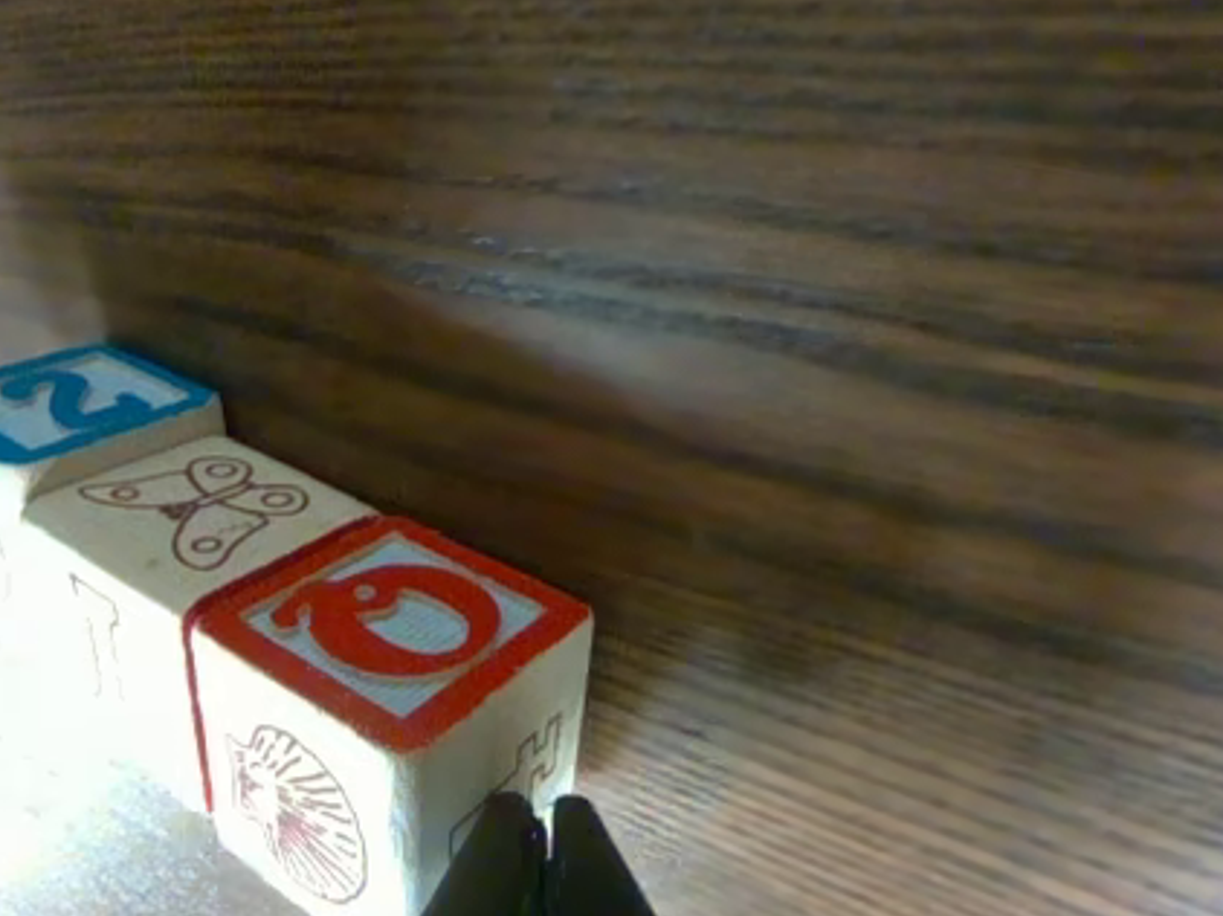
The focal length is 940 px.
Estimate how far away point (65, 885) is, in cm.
25.0
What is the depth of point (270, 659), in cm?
8.8
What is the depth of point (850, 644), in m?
0.086
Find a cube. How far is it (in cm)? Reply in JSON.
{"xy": [389, 656], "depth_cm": 9.0}
